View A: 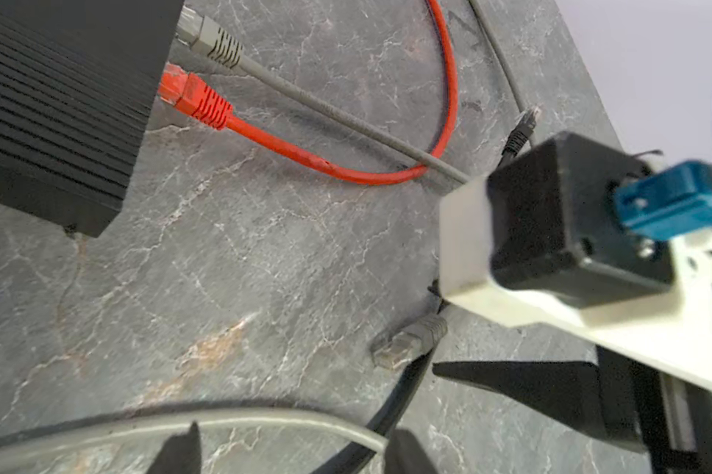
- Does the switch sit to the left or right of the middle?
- Left
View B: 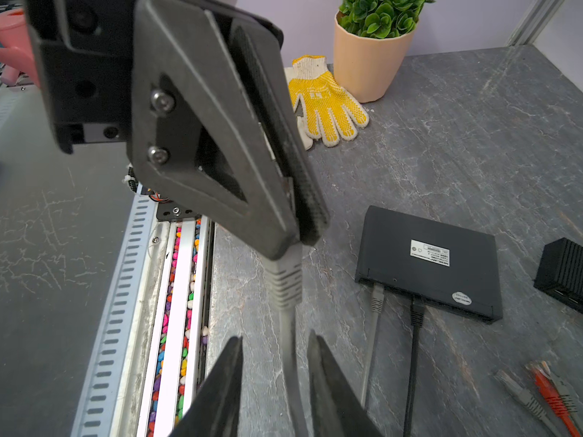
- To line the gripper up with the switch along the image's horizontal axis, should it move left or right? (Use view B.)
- Right
